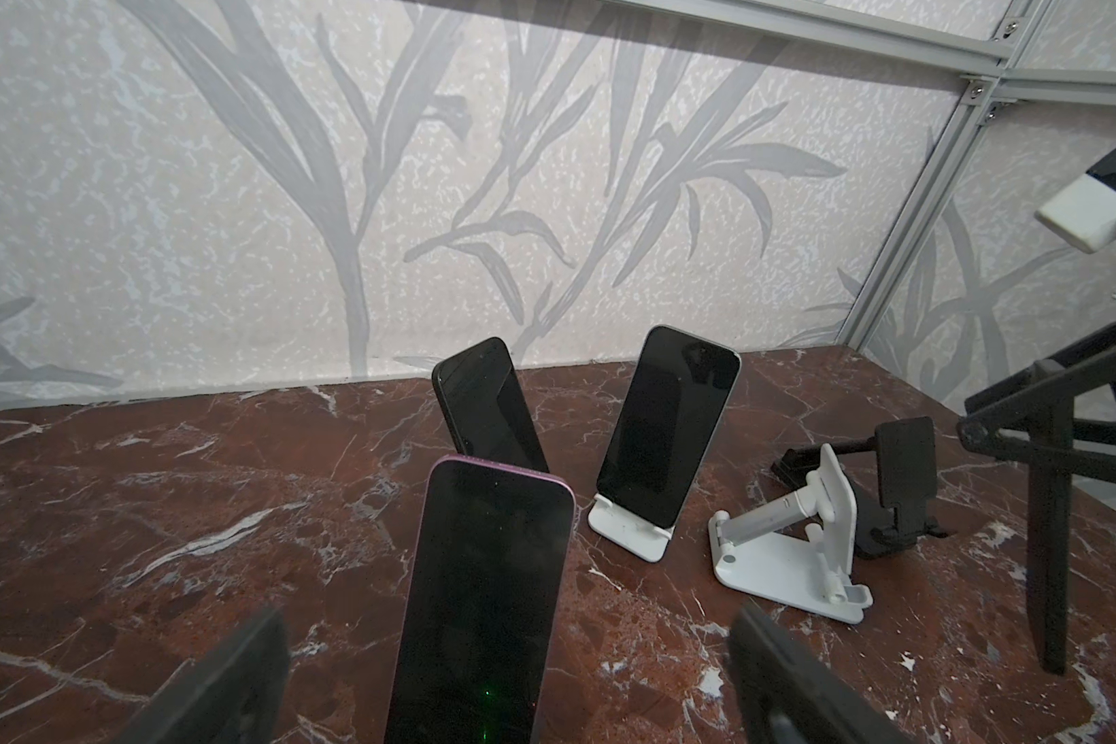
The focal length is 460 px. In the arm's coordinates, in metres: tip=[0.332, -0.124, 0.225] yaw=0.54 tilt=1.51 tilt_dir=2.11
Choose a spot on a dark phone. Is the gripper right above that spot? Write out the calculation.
Dark phone: pixel (685, 372)
Where the gripper would land: below the image
Error right in the image ≈ 0.144 m
Error up in the image ≈ 0.247 m
Image right, in the arm's axes = (cos(yaw), sin(yaw)) = (cos(0.54), sin(0.54)) = (0.858, 0.514)
Image up, in the arm's axes = (-sin(yaw), cos(yaw)) = (-0.514, 0.858)
Move = error right × image right + error up × image up = 0.144 × (0.858, 0.514) + 0.247 × (-0.514, 0.858) = (-0.003, 0.286) m
Goal = tip + move = (0.332, -0.124) + (-0.003, 0.286) = (0.329, 0.162) m
Distance to move = √((-0.003)² + 0.286²) = 0.286 m
Lined up (within 0.02 m)? 0.286 ≥ 0.02, so no
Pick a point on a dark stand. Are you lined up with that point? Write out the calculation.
Dark stand: pixel (894, 519)
Where the gripper would land: below the image
Error right in the image ≈ 0.352 m
Error up in the image ≈ 0.222 m
Image right, in the arm's axes = (cos(yaw), sin(yaw)) = (cos(0.54), sin(0.54)) = (0.858, 0.514)
Image up, in the arm's axes = (-sin(yaw), cos(yaw)) = (-0.514, 0.858)
Move = error right × image right + error up × image up = 0.352 × (0.858, 0.514) + 0.222 × (-0.514, 0.858) = (0.188, 0.371) m
Goal = tip + move = (0.332, -0.124) + (0.188, 0.371) = (0.520, 0.247) m
Distance to move = √(0.188² + 0.371²) = 0.416 m
Lined up (within 0.02 m)? 0.416 ≥ 0.02, so no
